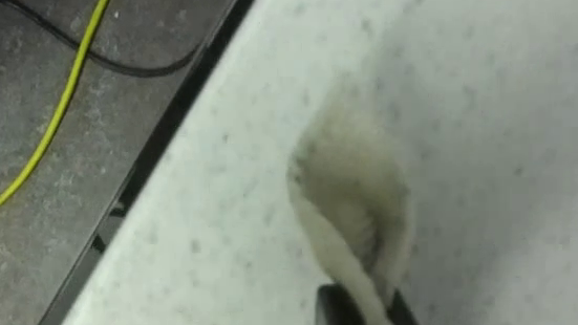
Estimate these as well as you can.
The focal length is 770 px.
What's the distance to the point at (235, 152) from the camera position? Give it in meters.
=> 0.182
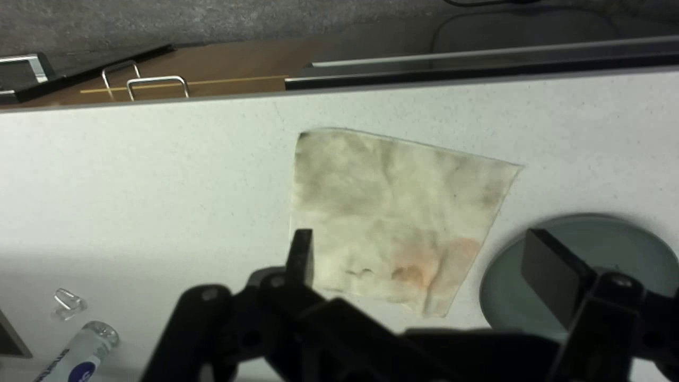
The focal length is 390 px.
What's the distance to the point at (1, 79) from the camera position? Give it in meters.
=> 0.874
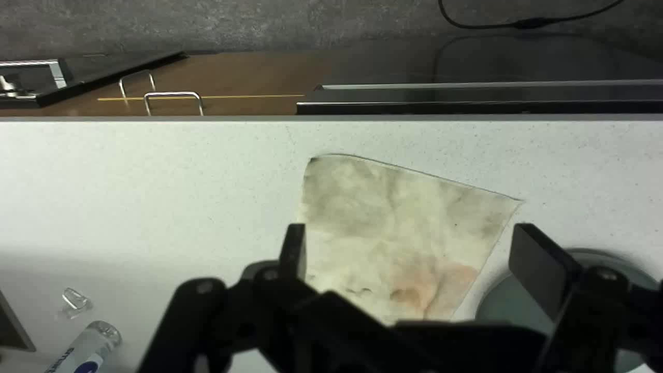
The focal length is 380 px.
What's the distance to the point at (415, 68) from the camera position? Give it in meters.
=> 0.751
